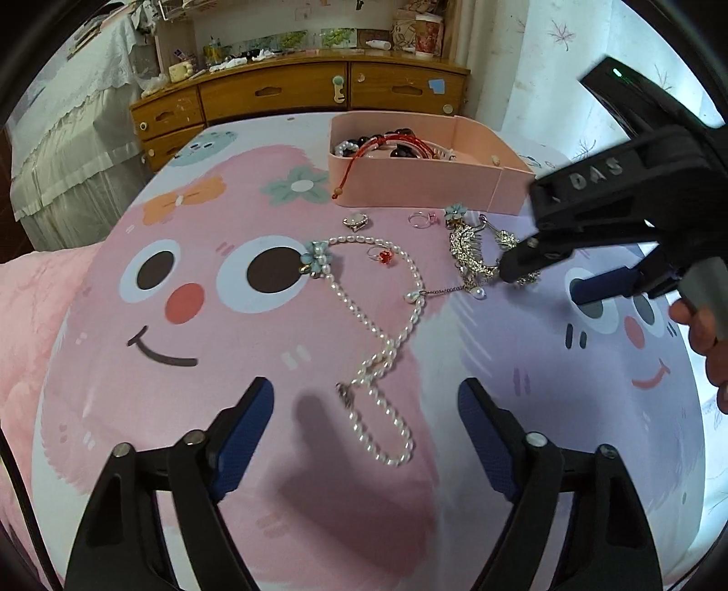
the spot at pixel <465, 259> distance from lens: 18.7 centimetres
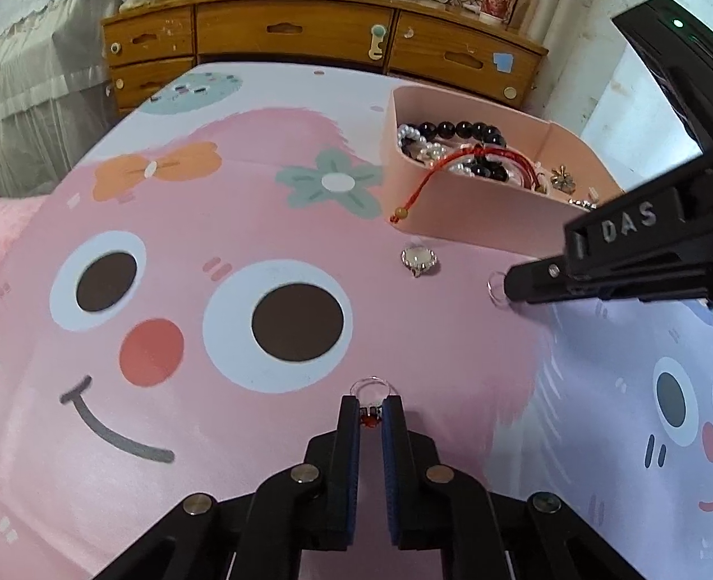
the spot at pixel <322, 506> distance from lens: 6.3 centimetres
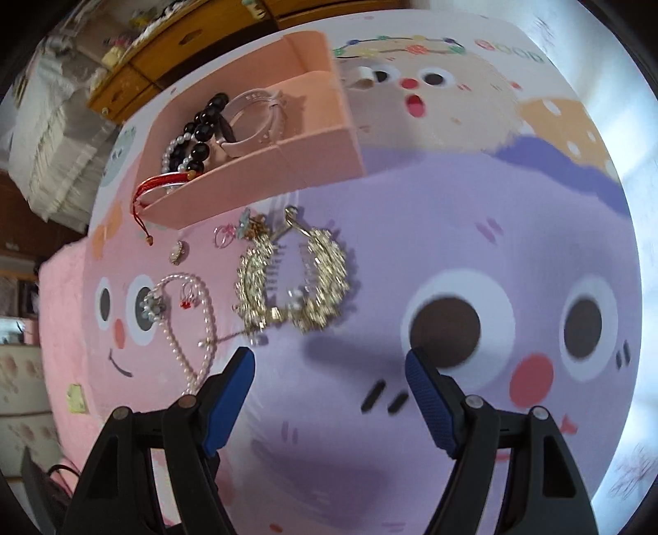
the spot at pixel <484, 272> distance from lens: 11.9 centimetres
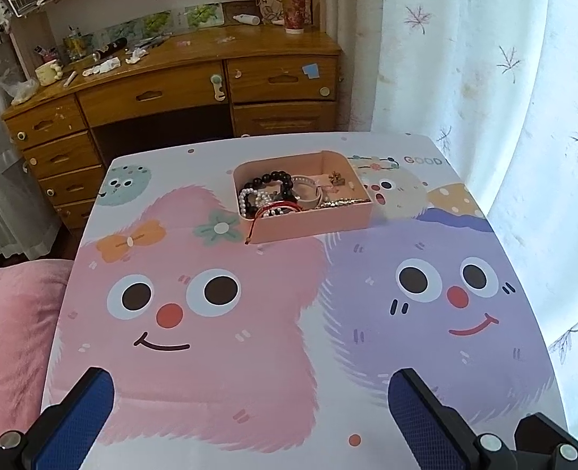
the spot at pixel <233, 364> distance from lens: 32.5 centimetres
